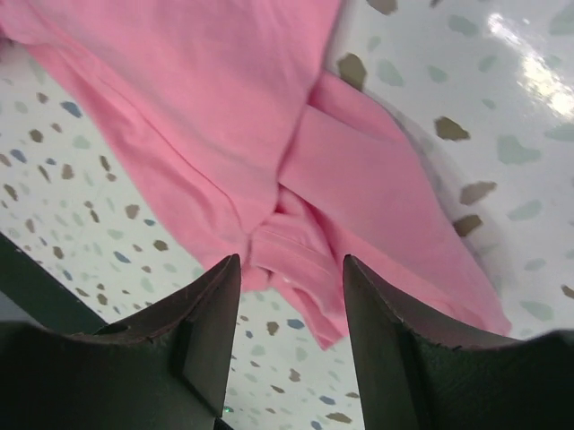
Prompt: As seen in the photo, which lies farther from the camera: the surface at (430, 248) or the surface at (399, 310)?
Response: The surface at (430, 248)

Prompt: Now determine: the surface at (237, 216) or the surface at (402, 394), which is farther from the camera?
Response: The surface at (237, 216)

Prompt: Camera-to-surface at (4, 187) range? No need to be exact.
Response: ~36 cm

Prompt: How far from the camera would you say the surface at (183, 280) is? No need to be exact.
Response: ~33 cm

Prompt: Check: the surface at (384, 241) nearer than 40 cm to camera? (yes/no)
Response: Yes

